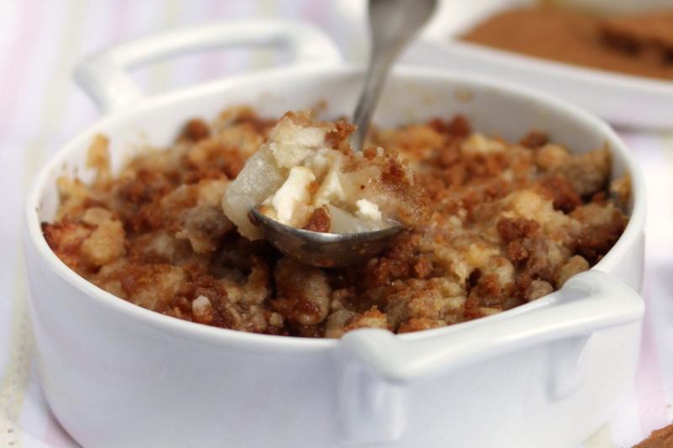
Q1. What is the depth value of the metal spoon bowl at pixel (325, 243)? [centimeters]
A1. 25.6 cm

Q2. How long is the crumble dessert at pixel (395, 288), as best you can tell? [centimeters]
A2. 14.1 cm

Q3. Out of the dish handle at pixel (470, 345) and the crumble dessert at pixel (395, 288), which one is the farther away?
A3. the crumble dessert

